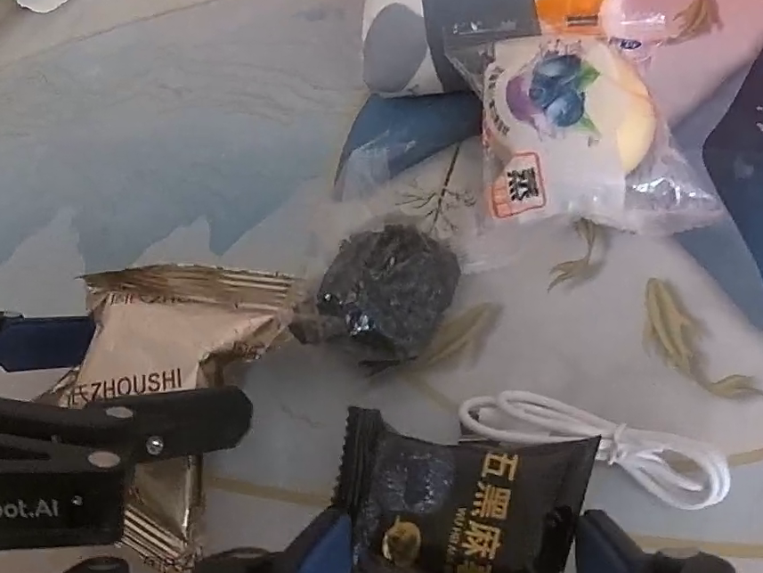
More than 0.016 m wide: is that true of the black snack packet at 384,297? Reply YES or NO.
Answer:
YES
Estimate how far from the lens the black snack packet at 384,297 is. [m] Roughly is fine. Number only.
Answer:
0.20
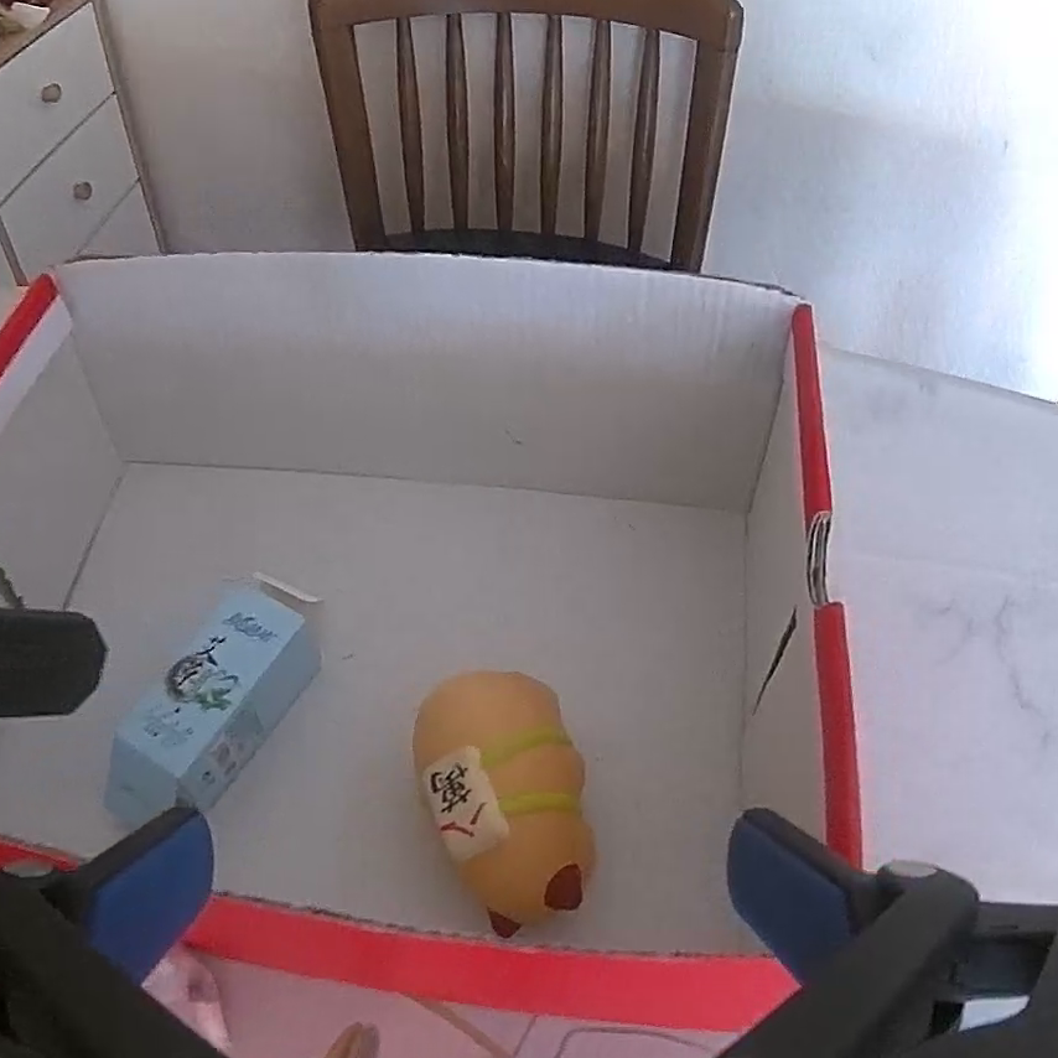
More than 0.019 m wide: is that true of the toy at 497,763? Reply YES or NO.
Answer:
YES
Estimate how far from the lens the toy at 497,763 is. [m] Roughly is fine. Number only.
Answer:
0.26
